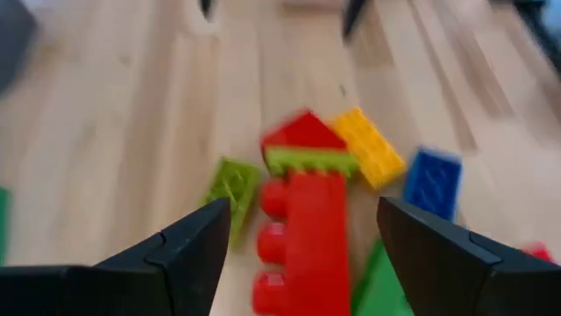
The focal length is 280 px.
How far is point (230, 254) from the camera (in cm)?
20.8
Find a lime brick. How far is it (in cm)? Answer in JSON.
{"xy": [233, 183], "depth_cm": 21.3}
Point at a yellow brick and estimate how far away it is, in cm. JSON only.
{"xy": [370, 147], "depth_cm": 21.5}
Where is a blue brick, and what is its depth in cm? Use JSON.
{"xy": [431, 181], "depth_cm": 20.1}
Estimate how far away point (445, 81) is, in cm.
26.4
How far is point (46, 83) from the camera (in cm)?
29.6
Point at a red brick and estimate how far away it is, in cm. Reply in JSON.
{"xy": [305, 230], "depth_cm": 18.2}
